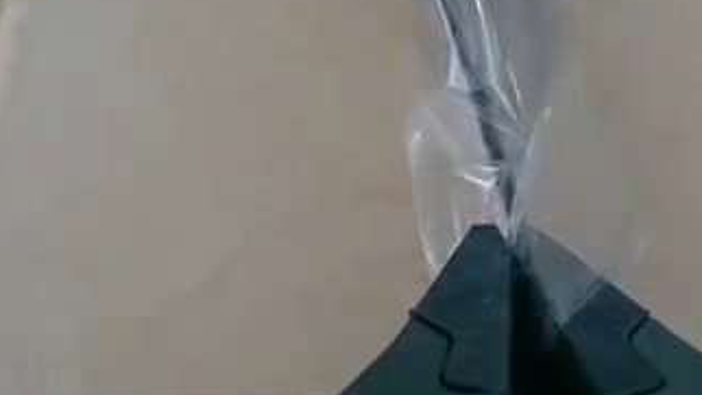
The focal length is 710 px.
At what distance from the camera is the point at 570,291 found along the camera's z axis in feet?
0.27

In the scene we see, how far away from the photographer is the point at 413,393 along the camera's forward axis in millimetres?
61

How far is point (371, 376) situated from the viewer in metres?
0.07

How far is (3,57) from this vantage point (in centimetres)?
59.2

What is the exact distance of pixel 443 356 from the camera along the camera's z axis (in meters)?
0.07

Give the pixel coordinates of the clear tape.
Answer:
(489, 197)

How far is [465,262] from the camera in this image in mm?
91

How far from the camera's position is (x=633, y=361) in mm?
65
